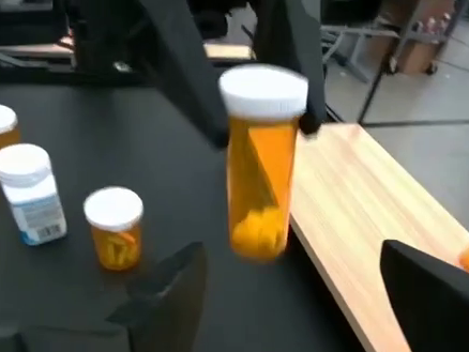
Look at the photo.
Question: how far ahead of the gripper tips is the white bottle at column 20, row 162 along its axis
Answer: Looks like 179 millimeters.

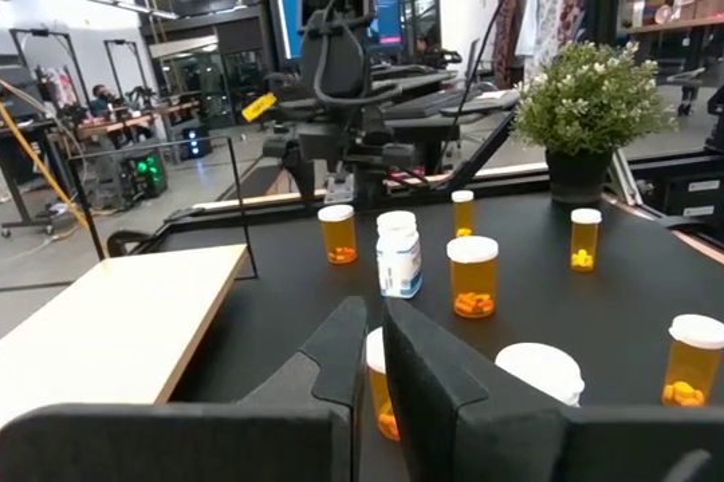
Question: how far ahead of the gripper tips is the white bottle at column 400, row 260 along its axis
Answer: Looks like 313 millimeters.

